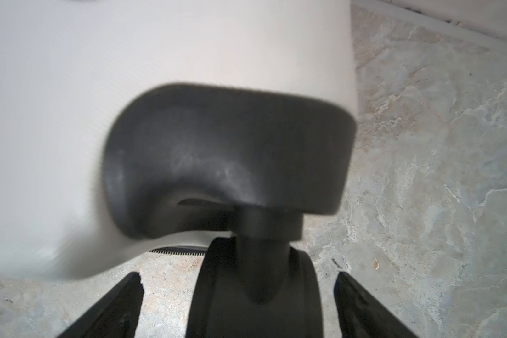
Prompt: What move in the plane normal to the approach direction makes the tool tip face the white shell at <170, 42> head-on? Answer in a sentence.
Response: Move the gripper 1.7 cm to the left and 8.9 cm up.

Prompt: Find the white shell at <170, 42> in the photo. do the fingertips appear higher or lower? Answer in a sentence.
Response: In the photo, the fingertips appear lower than the white shell at <170, 42>.

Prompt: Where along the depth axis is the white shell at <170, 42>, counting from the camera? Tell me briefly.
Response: The white shell at <170, 42> sits about 6.1 cm away.

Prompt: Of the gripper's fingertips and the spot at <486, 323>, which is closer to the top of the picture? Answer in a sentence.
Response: The gripper's fingertips are nearer the top of the picture than the spot at <486, 323>.

